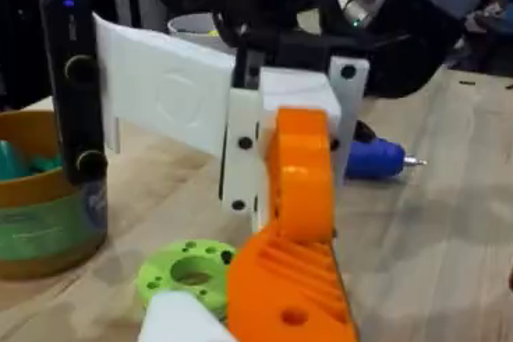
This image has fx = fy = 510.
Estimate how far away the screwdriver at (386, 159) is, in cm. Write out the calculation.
Physical size ≈ 4.1 cm
Opposite edges: (386, 140), (386, 177)
Size in pixels = 177 - 140 = 37 px
Depth = focal length · physical size / size in pixels = 510 · 4.1 / 37 = 56.5 cm
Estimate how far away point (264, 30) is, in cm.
25.2
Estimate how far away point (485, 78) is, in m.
0.88
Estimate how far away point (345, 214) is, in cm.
51.9
